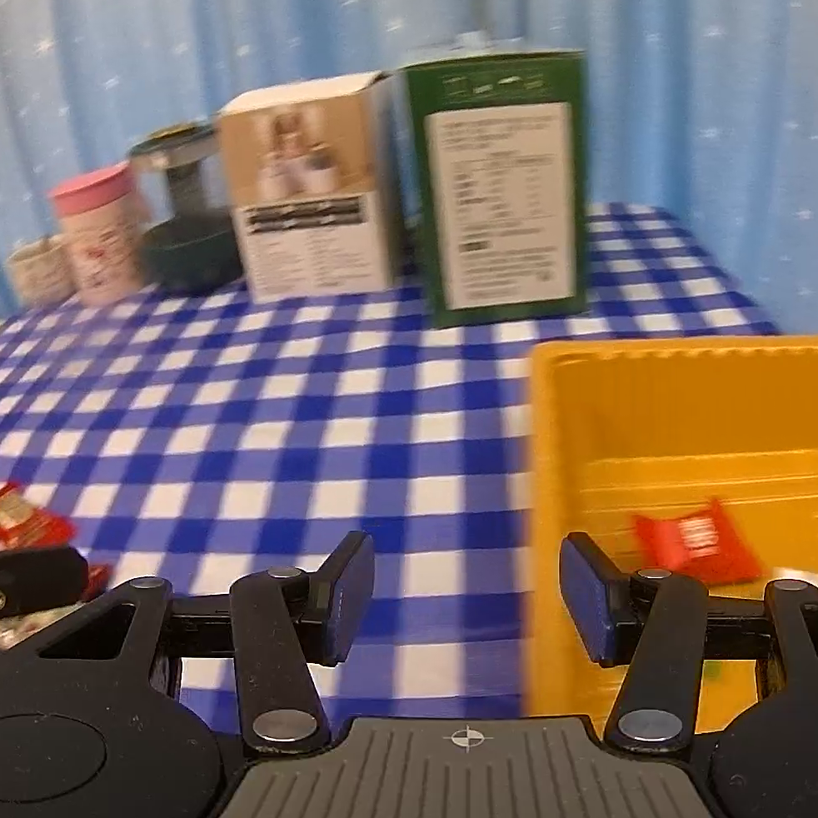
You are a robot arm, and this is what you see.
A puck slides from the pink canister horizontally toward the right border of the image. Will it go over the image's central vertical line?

yes

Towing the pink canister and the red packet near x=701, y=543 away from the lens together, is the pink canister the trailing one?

no

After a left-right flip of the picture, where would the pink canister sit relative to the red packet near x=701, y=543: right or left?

right

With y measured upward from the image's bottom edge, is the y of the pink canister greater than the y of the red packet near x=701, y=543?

yes

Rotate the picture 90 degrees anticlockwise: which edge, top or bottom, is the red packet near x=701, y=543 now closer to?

top

